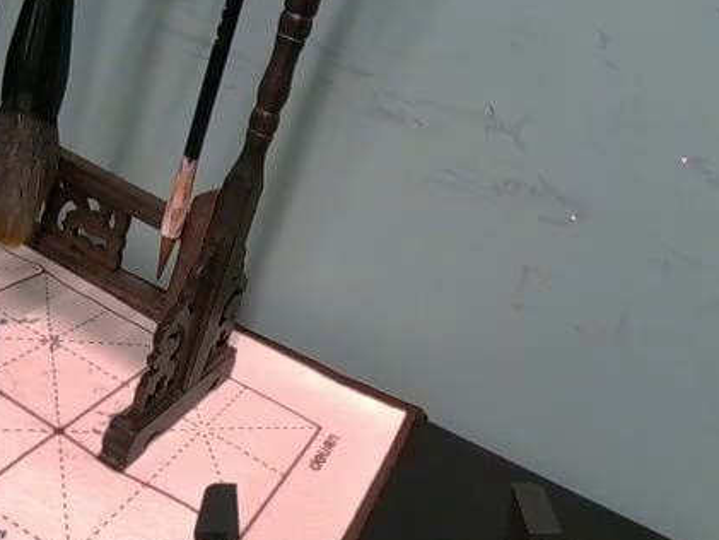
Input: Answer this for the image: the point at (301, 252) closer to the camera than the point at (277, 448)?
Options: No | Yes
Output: No
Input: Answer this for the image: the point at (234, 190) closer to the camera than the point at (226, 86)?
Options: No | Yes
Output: Yes
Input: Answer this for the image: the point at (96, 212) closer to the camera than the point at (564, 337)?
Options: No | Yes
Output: Yes
